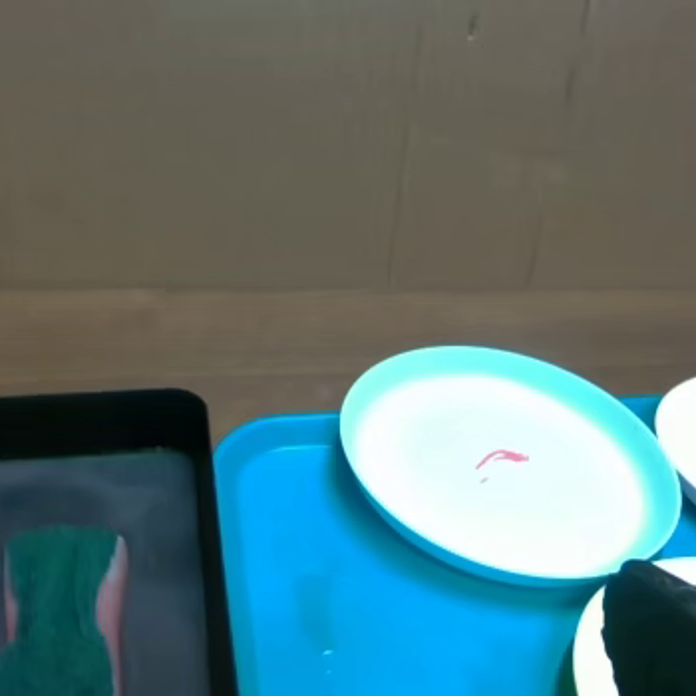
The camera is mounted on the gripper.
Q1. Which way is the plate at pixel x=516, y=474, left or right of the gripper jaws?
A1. right

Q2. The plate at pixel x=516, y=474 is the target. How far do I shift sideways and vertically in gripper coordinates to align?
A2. right 12.7 centimetres, down 14.8 centimetres

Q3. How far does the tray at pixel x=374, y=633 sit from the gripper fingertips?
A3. 21.3 centimetres

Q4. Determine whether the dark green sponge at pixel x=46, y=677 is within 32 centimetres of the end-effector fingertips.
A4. yep

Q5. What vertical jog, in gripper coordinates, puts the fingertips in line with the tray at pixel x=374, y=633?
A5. down 16.2 centimetres

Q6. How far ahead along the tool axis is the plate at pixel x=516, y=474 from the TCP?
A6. 23.2 centimetres

